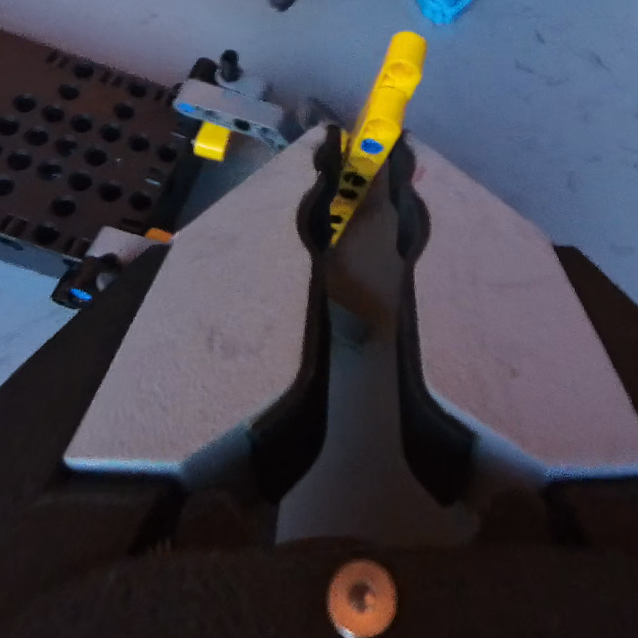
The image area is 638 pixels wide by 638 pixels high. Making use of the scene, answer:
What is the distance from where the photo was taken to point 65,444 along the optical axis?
0.240ft

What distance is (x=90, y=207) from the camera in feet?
0.501

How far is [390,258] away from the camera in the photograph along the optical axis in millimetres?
184

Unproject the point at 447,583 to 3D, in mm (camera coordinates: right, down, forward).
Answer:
(12, 22, 56)

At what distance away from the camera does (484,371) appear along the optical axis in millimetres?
76

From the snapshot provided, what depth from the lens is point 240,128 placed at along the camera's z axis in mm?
160

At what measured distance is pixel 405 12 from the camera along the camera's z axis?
0.213m

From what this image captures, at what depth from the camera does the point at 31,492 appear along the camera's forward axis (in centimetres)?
7.0

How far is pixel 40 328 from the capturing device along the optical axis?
0.553ft

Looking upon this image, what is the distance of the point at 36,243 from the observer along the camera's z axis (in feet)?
0.488
